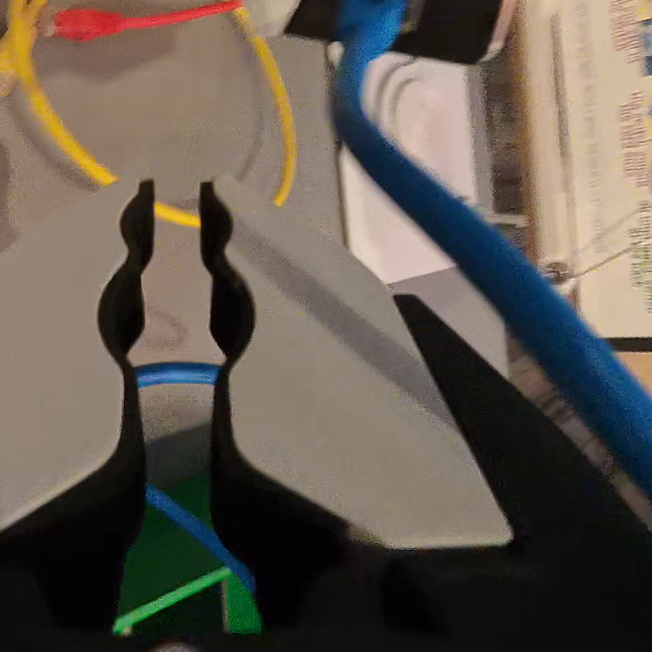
range to pixel (73, 337): 0.084 metres
range to pixel (425, 87): 0.498 metres
range to pixel (276, 195): 0.403 metres
range to pixel (268, 2): 0.136 metres
range to pixel (100, 594): 0.238 metres
range to pixel (23, 245): 0.098 metres
